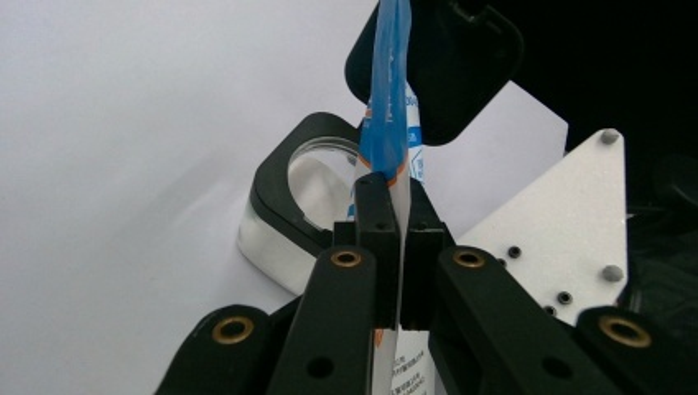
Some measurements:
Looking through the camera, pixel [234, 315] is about 6.2 centimeters away.
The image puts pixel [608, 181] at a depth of 13.0 centimeters.
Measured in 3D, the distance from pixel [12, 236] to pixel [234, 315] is 20.3 centimeters.
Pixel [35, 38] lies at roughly 24.5 centimeters from the camera.
